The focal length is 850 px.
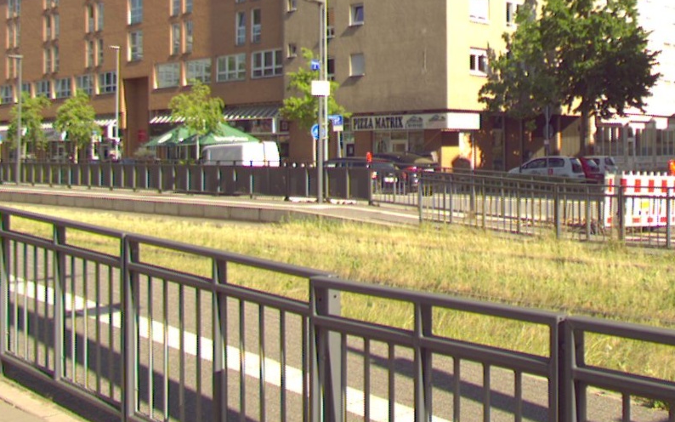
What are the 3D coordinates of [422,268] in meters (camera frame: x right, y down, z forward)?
(1.07, 0.70, 10.68)

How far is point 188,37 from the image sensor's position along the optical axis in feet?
207

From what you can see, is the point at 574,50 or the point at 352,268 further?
the point at 574,50

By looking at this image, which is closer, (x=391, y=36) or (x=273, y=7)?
(x=391, y=36)

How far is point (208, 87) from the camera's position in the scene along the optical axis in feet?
192

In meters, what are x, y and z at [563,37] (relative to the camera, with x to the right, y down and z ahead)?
(11.29, -8.45, 41.15)

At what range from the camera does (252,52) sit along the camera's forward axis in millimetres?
54744

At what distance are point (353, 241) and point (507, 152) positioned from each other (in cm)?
3593

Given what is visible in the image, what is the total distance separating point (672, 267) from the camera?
34.3 feet

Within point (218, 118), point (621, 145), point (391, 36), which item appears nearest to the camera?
point (391, 36)

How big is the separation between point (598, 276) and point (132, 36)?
60438 millimetres

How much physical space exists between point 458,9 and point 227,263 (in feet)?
110

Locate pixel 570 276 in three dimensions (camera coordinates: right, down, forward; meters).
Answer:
(2.74, 0.75, 9.90)

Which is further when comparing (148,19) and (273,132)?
(148,19)

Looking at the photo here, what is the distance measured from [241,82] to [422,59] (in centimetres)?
1663

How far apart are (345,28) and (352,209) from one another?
102 ft

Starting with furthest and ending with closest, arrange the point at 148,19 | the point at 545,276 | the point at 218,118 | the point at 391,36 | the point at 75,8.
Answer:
the point at 75,8
the point at 148,19
the point at 218,118
the point at 391,36
the point at 545,276

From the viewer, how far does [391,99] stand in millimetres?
44934

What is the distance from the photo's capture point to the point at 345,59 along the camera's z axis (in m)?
47.4

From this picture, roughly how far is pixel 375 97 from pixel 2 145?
4023 centimetres

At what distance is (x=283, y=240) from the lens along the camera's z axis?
14422 millimetres

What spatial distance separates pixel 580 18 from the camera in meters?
43.5

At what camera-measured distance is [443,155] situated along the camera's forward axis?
44427 mm
